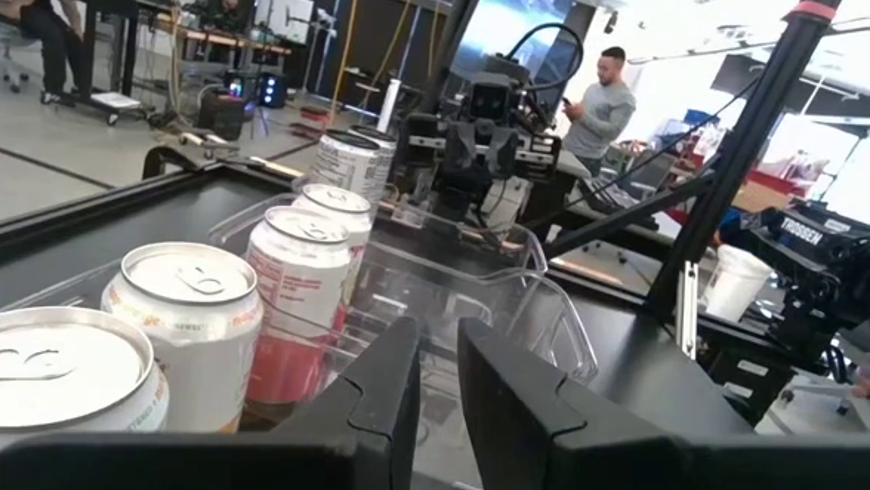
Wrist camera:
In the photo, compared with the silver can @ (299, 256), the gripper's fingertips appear lower.
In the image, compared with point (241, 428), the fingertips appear higher.
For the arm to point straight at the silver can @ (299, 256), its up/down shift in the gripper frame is 0.045 meters down.
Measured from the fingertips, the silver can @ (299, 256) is 0.197 meters away.
